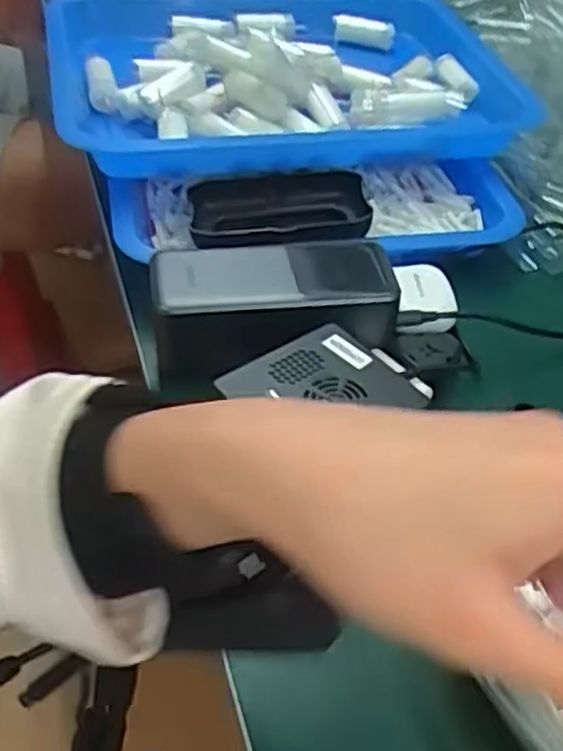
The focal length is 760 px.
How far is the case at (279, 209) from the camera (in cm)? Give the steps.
Endpoints: (190, 222), (372, 210)
Actual size ≈ 11.3 cm
Size in the image = √((372 − 190)² + (222 − 210)²) = 182 px
Depth = focal length × actual size / size in the image = 760 × 11.3 / 182 = 47.2 cm
